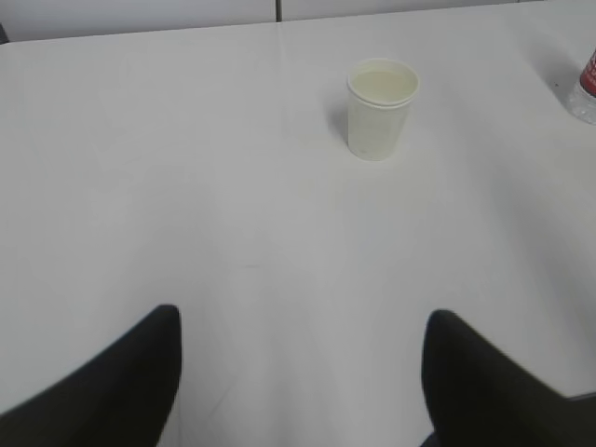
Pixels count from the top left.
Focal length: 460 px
**State the lateral offset of the cup near [382, 84] with respect to the gripper tips.**
8.1 cm right

**For the cup near [382, 84], give the up-or-down offset from the gripper's boresight in the wrist image.**
2.3 cm up

**distance camera the cup near [382, 84]**
46.7 cm

